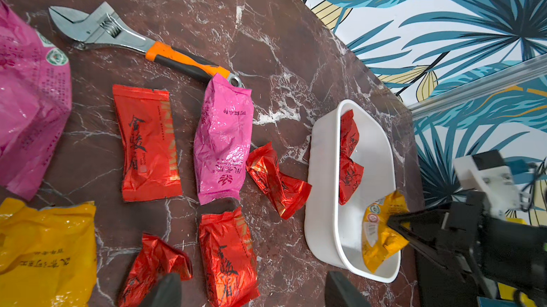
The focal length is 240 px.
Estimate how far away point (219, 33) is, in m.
0.34
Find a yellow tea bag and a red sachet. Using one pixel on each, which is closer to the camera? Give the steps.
Yellow tea bag: pixel (382, 241), depth ~ 31.8 cm
Red sachet: pixel (151, 180), depth ~ 22.7 cm
Depths: 22.7 < 31.8
Closer to the camera: red sachet
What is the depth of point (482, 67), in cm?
63.4
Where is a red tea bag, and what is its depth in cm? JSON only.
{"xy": [286, 190], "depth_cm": 29.9}
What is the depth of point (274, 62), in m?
0.40
